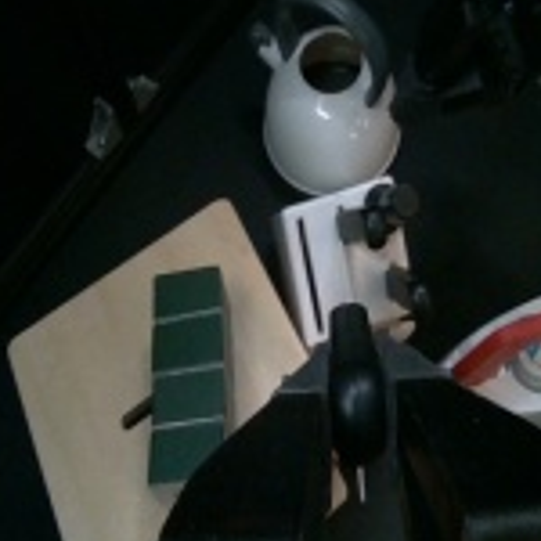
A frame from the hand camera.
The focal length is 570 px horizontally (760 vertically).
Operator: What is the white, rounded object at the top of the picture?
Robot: It is a white kettle with a dark handle and its lid opening uncovered.
Operator: Determine the distance from the wooden cutting board at (135,445) to pixel (535,293). Tell me briefly.
Robot: Roughly 31.3 cm.
Operator: Could you estimate how far pixel (247,373) is from the camera? Tell me briefly.
Robot: About 32.3 cm.
Operator: whats closer to the camera pixel (221,23) or the wooden cutting board at (135,445)
Tell me briefly.
Robot: The wooden cutting board at (135,445), it seems.
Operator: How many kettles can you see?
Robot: I can see one kettle.
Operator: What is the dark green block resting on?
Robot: The dark green block is resting on a light wooden board.
